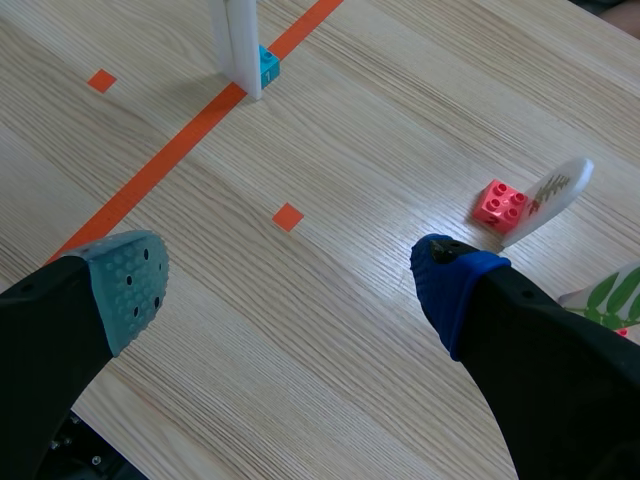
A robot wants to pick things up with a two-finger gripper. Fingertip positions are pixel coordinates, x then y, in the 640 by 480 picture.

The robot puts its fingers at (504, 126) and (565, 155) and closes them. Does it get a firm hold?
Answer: No

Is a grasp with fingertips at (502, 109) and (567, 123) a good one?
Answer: No

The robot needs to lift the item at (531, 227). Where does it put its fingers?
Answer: [[527, 173], [590, 205]]

